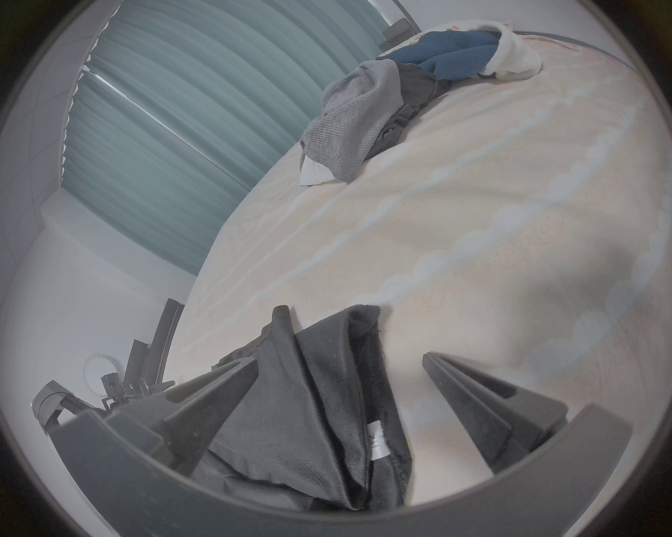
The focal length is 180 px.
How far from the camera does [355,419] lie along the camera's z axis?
0.276 feet

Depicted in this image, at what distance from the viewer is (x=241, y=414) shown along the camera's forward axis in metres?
0.144

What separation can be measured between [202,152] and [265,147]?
1.850 ft

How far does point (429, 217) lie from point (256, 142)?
159.1cm

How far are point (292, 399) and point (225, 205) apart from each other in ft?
6.237

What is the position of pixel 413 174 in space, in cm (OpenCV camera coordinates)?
(7.5, -9.1, 15.6)

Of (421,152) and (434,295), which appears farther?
(421,152)

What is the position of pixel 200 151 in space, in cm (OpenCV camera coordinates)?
(-113.6, -98.8, 113.4)

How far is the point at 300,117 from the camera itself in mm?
1093

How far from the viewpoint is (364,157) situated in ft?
0.666

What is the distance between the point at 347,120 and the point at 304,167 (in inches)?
5.11

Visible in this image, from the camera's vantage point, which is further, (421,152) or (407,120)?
(407,120)

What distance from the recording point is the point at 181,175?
4.044 feet

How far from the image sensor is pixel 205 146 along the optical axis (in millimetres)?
1117

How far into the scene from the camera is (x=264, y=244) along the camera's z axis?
1.088ft

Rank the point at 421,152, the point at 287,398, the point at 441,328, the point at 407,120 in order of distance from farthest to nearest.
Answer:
the point at 407,120 → the point at 421,152 → the point at 287,398 → the point at 441,328

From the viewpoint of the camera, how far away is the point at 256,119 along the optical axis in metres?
1.055

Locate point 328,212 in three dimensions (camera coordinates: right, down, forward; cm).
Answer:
(-0.9, -7.2, 22.3)

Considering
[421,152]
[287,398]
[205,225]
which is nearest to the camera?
[287,398]

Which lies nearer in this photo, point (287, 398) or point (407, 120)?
point (287, 398)

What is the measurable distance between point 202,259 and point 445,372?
2.638 metres

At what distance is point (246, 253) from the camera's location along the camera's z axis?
39.9 centimetres

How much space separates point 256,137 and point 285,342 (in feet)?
5.207
